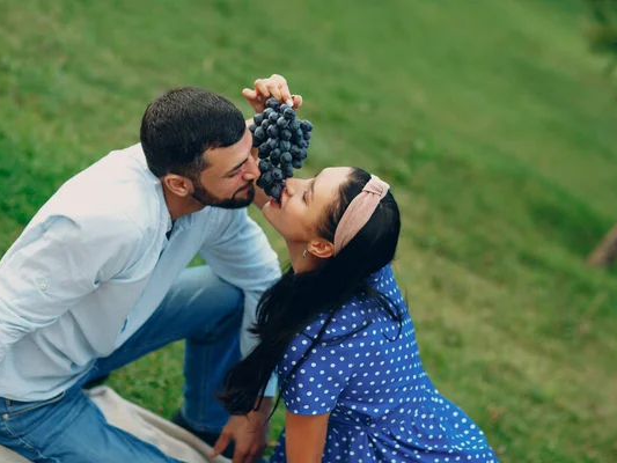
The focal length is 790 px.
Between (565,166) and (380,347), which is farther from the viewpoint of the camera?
(565,166)

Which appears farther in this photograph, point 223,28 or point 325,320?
point 223,28

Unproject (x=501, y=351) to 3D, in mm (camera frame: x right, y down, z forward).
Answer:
(1572, 975, 6402)

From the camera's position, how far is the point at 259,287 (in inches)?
145

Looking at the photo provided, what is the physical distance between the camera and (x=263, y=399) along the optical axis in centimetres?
351

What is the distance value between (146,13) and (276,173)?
7.24 m

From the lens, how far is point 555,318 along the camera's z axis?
7243 mm

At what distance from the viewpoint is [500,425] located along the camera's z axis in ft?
17.2

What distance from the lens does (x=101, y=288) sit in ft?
9.73

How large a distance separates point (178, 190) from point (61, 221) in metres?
0.49

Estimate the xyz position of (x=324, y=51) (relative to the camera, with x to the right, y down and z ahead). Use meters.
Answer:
(0.24, -2.65, 11.59)

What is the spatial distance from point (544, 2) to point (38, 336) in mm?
22792

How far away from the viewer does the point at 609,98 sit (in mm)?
18297

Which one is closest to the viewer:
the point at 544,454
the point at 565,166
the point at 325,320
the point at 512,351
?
the point at 325,320

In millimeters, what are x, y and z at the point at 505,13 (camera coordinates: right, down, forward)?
(4847, -5375, 19386)

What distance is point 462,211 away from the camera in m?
8.65

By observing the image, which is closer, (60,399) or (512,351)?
(60,399)

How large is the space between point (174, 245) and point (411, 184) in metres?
5.71

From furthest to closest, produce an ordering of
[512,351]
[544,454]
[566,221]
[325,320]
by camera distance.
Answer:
1. [566,221]
2. [512,351]
3. [544,454]
4. [325,320]

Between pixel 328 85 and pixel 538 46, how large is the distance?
1005cm

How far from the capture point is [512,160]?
11264mm

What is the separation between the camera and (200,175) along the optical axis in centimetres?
301

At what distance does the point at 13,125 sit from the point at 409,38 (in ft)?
32.1
